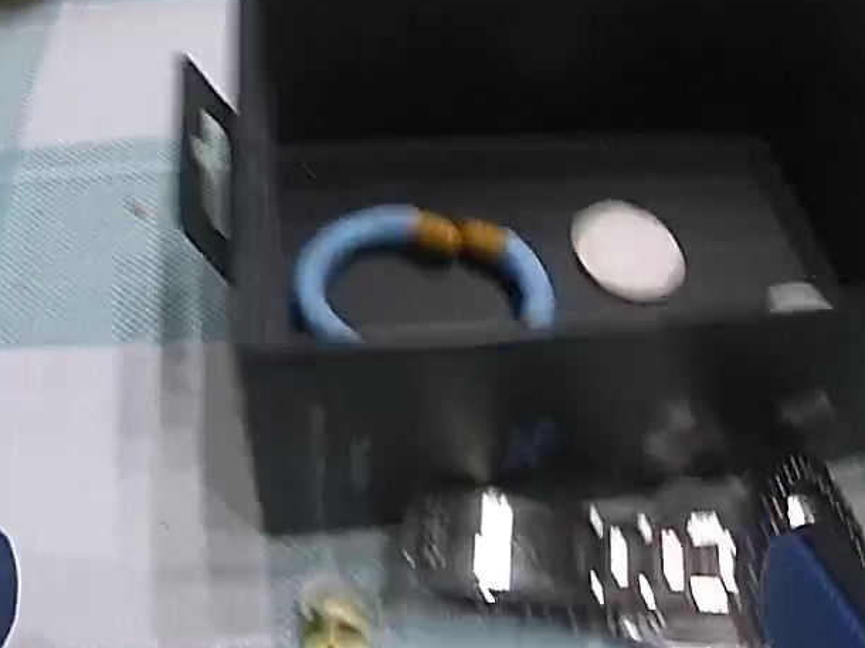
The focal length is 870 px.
Q1. Would the gripper need to open less wide for the white disc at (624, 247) than for the black box at (757, 99)?
A1. Yes

Q2. If the black box at (757, 99) and the white disc were each packed in a box cut exactly to size, which box would the white disc go into, the bigger box or the smaller box?
A2. The smaller box

Q3. If the camera pans right, does the white disc leave the frame earlier or later than whatever is at the centre right now?
A3. Later

